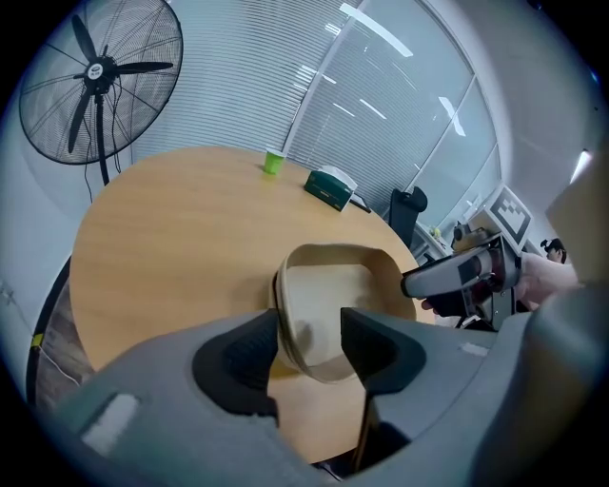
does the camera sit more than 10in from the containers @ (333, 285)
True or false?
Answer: false
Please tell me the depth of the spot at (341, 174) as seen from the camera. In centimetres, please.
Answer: approximately 49.0cm
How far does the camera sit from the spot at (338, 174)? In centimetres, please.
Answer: approximately 48.9cm
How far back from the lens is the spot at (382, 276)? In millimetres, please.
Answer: approximately 156mm
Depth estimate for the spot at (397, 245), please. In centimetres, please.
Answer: approximately 51.1cm
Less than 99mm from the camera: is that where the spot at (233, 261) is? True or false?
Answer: false
